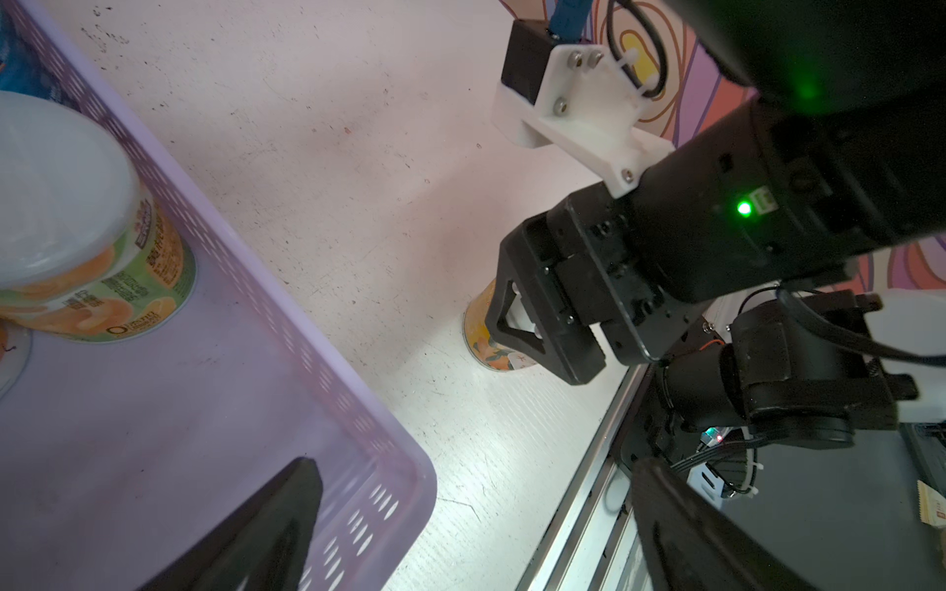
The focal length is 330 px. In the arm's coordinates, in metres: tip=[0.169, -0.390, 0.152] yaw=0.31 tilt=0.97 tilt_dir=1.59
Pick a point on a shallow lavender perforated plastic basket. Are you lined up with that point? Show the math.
Shallow lavender perforated plastic basket: at (149, 429)
Where the gripper would land if it went straight down: (424, 470)
Gap right in the image ≈ -0.128 m
Gap up in the image ≈ 0.018 m
Image right, in the arm's axes = (cos(yaw), sin(yaw)) = (cos(0.31), sin(0.31)) = (0.952, 0.305)
Image up, in the arm's axes = (-sin(yaw), cos(yaw)) = (-0.305, 0.952)
Move = gap right × image right + gap up × image up = -0.128 × (0.952, 0.305) + 0.018 × (-0.305, 0.952) = (-0.127, -0.022) m
Goal = tip + move = (0.169, -0.390) + (-0.127, -0.022) = (0.042, -0.412) m
Distance to move = √((-0.127)² + (-0.022)²) = 0.129 m
Lined up (within 0.02 m)? 0.129 ≥ 0.02, so no
